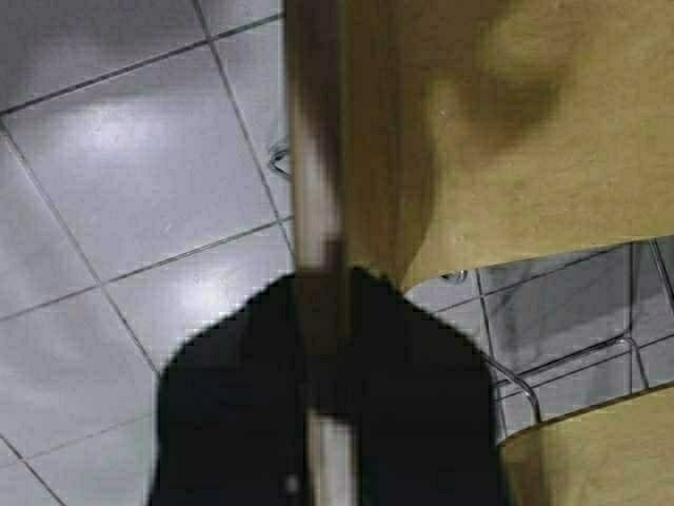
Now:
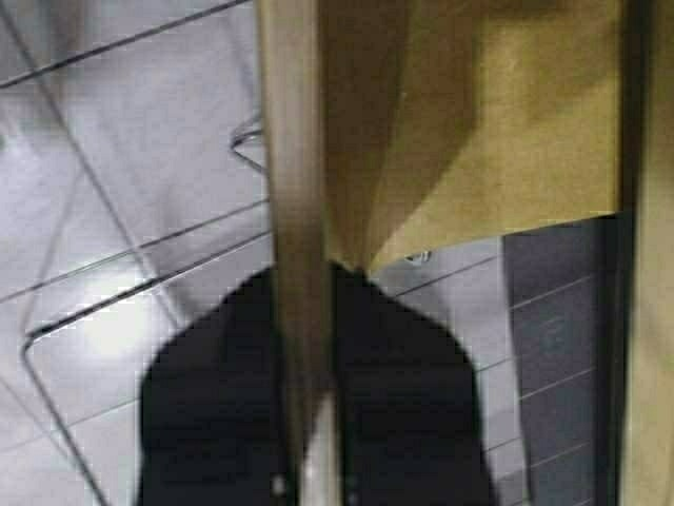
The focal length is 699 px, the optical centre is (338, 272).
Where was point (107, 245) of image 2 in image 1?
[215, 229]
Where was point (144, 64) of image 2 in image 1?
[264, 50]
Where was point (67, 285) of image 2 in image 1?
[175, 268]
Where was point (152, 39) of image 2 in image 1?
[272, 25]
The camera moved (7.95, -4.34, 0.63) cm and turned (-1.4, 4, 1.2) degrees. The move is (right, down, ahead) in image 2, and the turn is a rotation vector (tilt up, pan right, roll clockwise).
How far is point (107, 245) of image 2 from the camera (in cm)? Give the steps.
Match in image 1: (215, 229)
Lens distortion: small
Without the rotation = (215, 229) rotated by (1.4, -4, -1.2) degrees = (163, 214)
Shift in x = 163 - 107 = 56 px
Pixels from centre = 163 - 338 = -175 px
Depth = (focal length * move right - pixels from centre * move ahead) / shift = (699 * 7.95 - (-175) * 0.63) / 56 = (5557.05 - (-110.25)) / 56 = 5667.3 / 56 = 101.2 cm
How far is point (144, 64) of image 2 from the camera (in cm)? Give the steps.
Match in image 1: (264, 50)
Lens distortion: small
Without the rotation = (264, 50) rotated by (1.4, -4, -1.2) degrees = (208, 31)
Shift in x = 208 - 144 = 64 px
Pixels from centre = 208 - 338 = -130 px
Depth = (focal length * move right - pixels from centre * move ahead) / shift = (699 * 7.95 - (-130) * 0.63) / 64 = (5557.05 - (-81.9)) / 64 = 5638.95 / 64 = 88.1 cm
